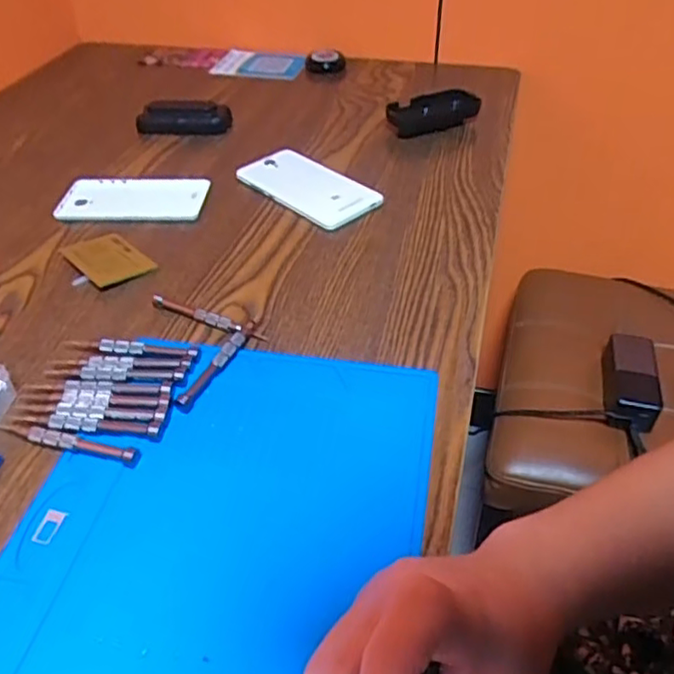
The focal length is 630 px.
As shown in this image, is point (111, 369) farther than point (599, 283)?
No

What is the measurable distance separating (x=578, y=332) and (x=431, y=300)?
520 millimetres

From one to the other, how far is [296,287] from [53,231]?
0.26 m

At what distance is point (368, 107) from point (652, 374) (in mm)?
490

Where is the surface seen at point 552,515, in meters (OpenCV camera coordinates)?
(0.114, 0.094, 0.336)

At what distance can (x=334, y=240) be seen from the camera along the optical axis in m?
0.58

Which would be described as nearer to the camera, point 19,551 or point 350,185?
point 19,551

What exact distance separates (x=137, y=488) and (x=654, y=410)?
625 millimetres

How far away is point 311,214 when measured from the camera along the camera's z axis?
61.1 centimetres

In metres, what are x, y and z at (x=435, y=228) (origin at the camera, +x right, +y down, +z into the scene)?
(0.092, -0.102, 0.593)

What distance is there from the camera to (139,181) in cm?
66.3

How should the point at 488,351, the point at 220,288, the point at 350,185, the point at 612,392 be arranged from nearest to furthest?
the point at 220,288, the point at 350,185, the point at 612,392, the point at 488,351

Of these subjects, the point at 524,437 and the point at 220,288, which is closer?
the point at 220,288

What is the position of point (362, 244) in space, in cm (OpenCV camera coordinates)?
(2.3, -8.3, 57.0)

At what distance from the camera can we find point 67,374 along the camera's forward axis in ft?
1.48

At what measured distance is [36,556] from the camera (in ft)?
1.16

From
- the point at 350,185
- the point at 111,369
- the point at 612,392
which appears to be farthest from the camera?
the point at 612,392

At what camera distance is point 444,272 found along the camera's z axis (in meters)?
0.54

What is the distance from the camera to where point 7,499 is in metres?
0.39

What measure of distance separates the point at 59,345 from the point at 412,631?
380mm

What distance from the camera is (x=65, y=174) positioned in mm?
693

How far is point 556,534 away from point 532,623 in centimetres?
6.9

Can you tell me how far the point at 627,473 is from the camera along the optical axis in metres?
0.36
